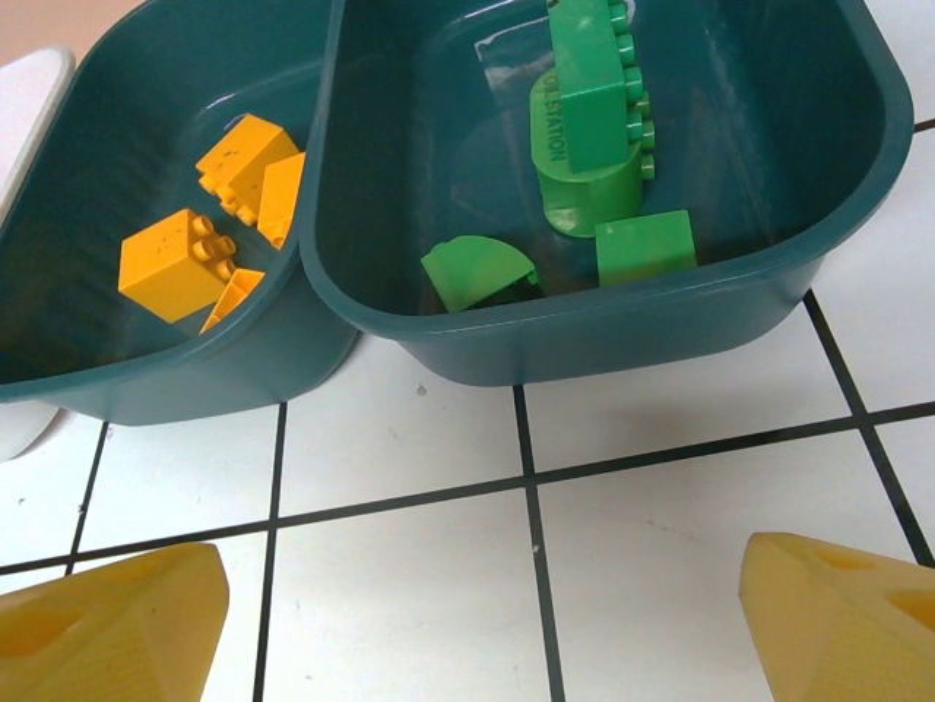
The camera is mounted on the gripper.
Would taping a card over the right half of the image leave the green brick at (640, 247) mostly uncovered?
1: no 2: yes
1: no
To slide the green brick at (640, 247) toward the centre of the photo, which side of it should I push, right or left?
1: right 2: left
1: right
